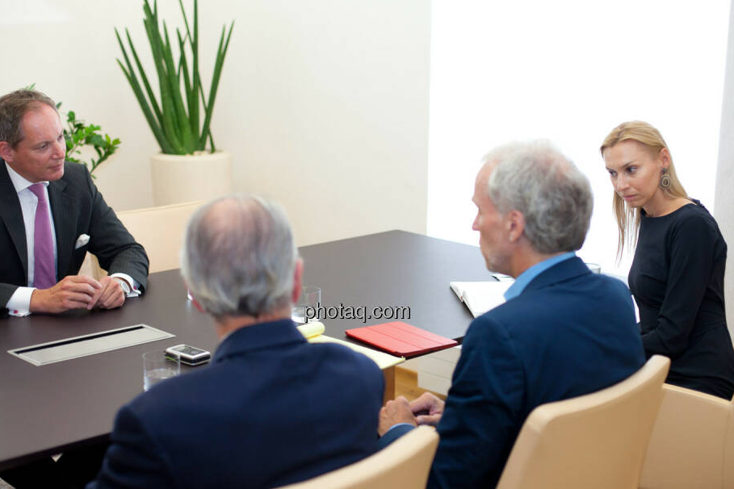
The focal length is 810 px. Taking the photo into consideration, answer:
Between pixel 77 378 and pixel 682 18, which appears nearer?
pixel 77 378

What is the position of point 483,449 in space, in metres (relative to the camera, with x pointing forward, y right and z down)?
(1.46, 0.21, 0.37)

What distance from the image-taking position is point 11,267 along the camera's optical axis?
105 inches

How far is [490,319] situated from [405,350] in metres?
0.62

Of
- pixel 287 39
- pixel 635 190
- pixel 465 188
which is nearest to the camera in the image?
pixel 635 190

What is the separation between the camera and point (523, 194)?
1532 millimetres

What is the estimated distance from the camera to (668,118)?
10.9 feet

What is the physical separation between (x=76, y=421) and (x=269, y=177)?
3.86 metres

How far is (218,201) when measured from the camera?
1.26 m

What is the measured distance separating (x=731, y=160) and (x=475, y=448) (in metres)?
2.02

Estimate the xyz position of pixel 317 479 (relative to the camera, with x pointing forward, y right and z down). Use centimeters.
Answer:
(110, -7, 32)

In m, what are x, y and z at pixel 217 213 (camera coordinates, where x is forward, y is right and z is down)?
(1.23, -0.23, -0.05)

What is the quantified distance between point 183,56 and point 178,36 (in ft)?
1.20

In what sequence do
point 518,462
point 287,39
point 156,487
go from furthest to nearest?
1. point 287,39
2. point 518,462
3. point 156,487

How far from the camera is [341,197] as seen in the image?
4896 mm

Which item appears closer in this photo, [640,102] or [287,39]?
[640,102]

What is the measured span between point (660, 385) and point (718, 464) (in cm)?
80

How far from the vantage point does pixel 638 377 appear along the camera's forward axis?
4.90 ft

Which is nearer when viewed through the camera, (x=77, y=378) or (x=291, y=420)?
(x=291, y=420)

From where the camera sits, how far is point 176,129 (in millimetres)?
4947

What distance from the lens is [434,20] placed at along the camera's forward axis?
4.19 metres

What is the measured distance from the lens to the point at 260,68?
5.23 metres

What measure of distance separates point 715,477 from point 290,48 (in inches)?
144
